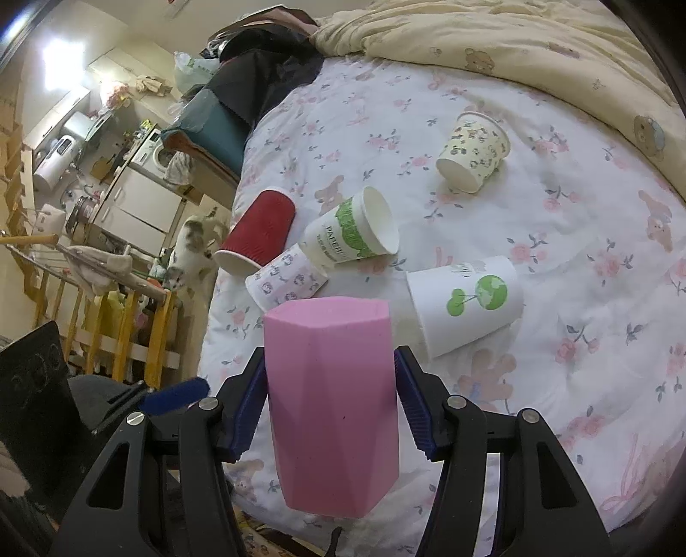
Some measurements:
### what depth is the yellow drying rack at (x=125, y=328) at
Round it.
about 126 centimeters

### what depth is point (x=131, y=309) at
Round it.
about 132 centimeters

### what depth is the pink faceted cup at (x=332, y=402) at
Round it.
about 8 centimeters

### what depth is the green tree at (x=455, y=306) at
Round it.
about 16 centimeters

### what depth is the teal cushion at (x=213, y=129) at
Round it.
about 49 centimeters

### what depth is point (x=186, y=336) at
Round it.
about 139 centimeters

